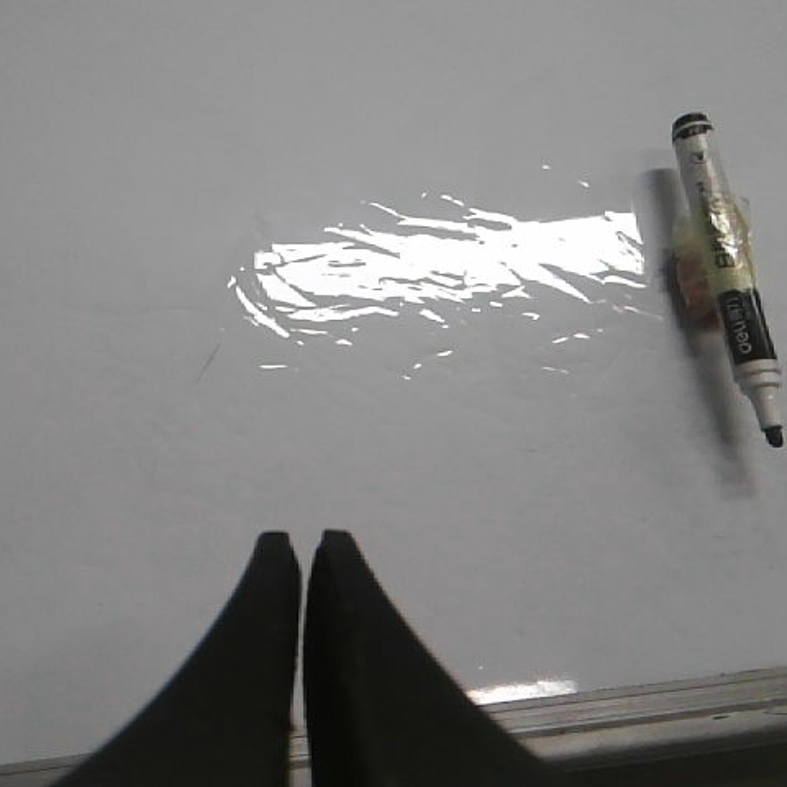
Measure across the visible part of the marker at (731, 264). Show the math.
Physical size ≈ 12.4 cm
Endpoints: (692, 114), (778, 446)
Size in pixels = √((778 - 692)² + (446 - 114)²) = 343 px
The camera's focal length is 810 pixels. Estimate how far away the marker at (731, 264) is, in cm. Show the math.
Depth = focal length · physical size / size in pixels = 810 · 12.4 / 343 = 29.3 cm
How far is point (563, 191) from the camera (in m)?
0.342
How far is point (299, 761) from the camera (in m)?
0.104
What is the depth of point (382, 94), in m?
0.357
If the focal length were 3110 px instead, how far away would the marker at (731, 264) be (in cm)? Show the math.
Depth = focal length · physical size / size in pixels = 3110 · 12.4 / 343 = 112.4 cm
